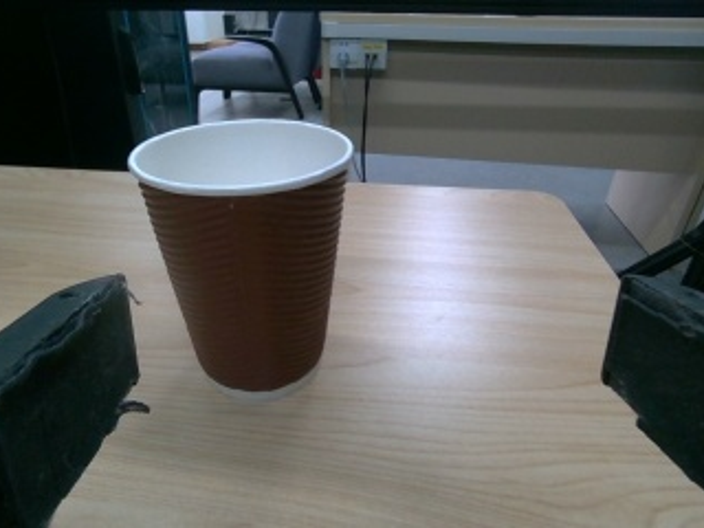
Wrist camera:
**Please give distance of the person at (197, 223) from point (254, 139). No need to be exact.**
I'd need a view that shows the person, and this one doesn't.

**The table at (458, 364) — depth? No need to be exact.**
24 centimeters

